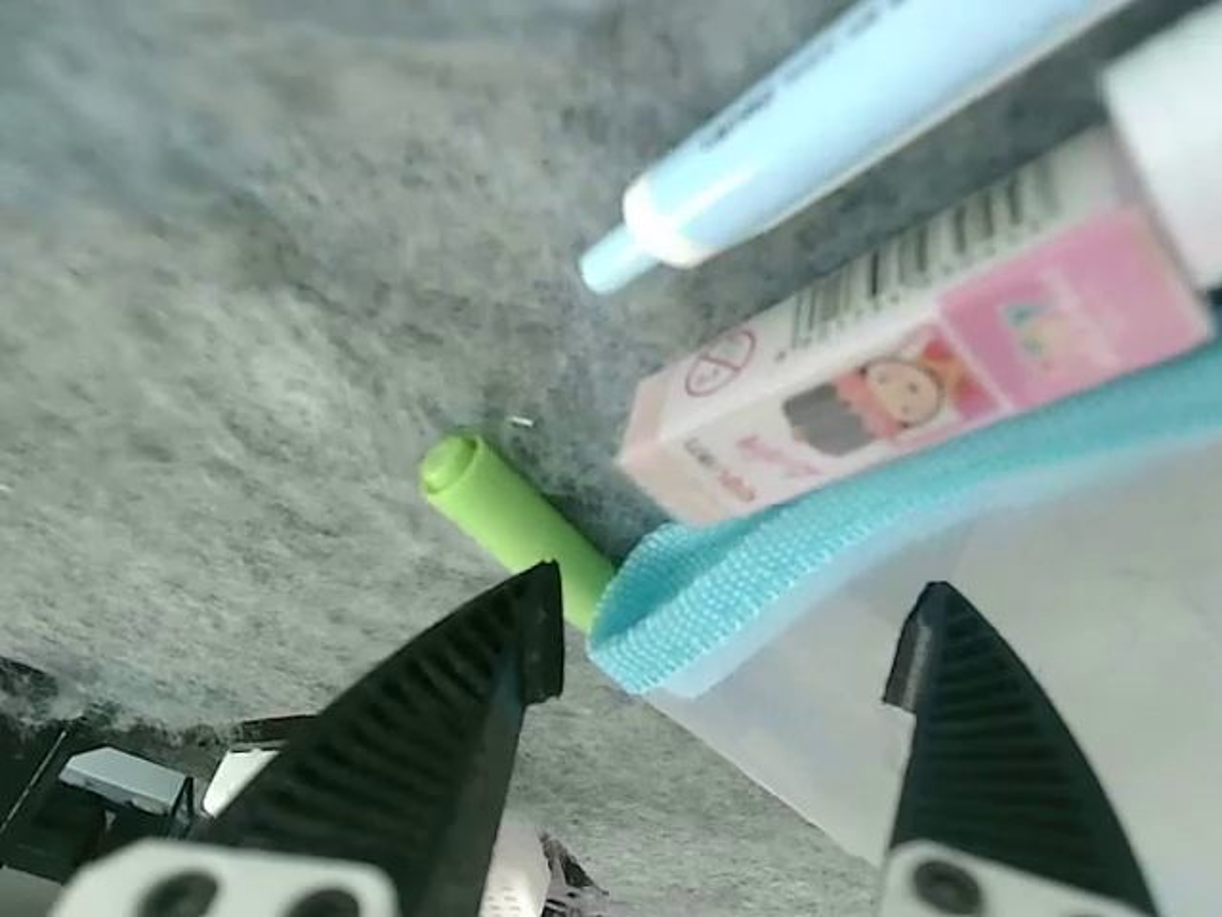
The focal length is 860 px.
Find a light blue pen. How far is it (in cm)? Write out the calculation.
Pixel: (841, 106)
Opposite edges: (800, 47), (872, 163)
Size in the image = √((872 - 800)² + (163 - 47)²) = 137 px
Physical size ≈ 1.2 cm
Depth = focal length × physical size / size in the image = 860 × 1.2 / 137 = 7.5 cm
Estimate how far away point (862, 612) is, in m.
0.13
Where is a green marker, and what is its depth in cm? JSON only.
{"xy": [501, 512], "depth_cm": 12.0}
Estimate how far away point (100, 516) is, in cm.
16.1
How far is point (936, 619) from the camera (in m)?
0.12
